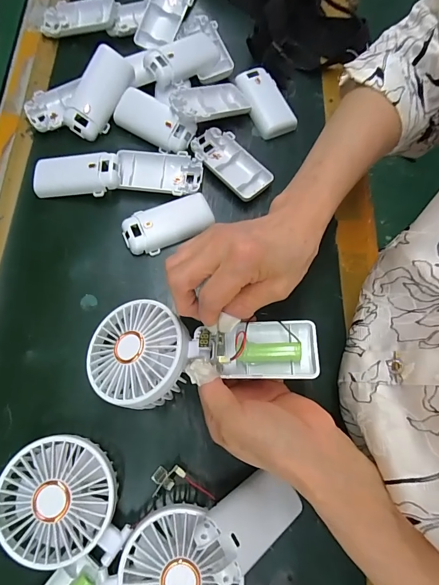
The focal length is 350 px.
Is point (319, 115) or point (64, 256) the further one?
point (319, 115)

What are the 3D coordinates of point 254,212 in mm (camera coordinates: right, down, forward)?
(35, -85, 390)

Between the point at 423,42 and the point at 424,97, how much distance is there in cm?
3.7

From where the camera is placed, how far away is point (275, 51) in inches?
17.20

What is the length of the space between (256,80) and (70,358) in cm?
38.4

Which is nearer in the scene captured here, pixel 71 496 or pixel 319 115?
pixel 71 496

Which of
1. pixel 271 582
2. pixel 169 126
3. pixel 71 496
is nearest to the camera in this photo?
pixel 71 496

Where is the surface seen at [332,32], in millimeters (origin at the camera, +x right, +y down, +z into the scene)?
(138, -325, 469)

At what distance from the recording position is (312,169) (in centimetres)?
28.5

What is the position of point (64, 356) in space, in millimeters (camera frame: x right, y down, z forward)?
(-148, 61, 317)

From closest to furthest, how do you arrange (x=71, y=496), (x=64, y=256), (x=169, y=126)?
(x=71, y=496)
(x=64, y=256)
(x=169, y=126)

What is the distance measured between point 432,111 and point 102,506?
0.41 meters

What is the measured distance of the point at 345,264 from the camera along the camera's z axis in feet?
1.22

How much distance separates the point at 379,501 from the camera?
0.22 metres

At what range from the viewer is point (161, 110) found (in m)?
0.40

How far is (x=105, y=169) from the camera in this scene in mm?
374

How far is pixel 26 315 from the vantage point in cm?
32.0

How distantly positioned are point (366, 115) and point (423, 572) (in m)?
0.32

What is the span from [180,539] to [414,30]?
0.44m

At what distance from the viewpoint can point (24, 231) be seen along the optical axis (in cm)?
34.6

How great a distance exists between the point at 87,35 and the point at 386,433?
1.795ft

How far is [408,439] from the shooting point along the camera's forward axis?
9.27 inches

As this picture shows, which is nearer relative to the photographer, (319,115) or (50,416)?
(50,416)
